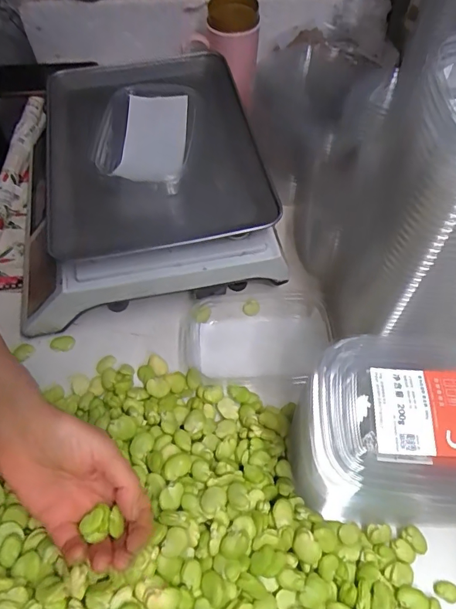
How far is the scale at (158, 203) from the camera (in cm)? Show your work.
Endpoints: (58, 71), (58, 332)
True span ≈ 34.1 cm
Span in the image = 332 − 71 = 261 px
Focal length ≈ 440 px
Distance = focal length × true span ÷ span in the image = 440 × 34.1 ÷ 261 = 57.5 cm
